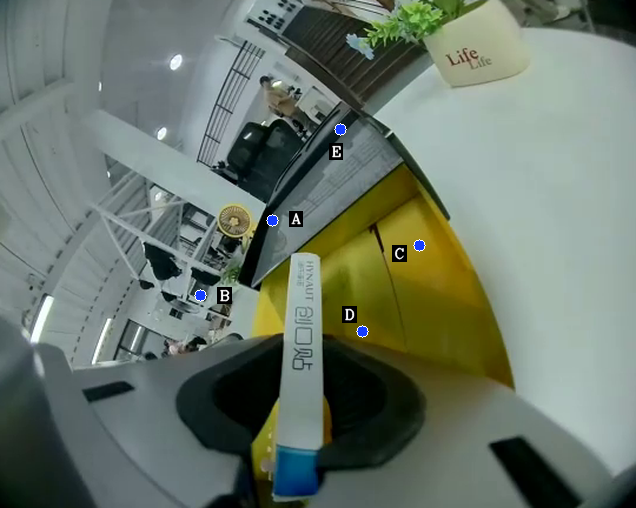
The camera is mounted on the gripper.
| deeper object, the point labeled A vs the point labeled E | The point labeled A |
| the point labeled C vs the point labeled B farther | The point labeled B |
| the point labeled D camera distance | 124 mm |
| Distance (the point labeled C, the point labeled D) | 74 mm |
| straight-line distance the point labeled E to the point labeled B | 6342 mm |
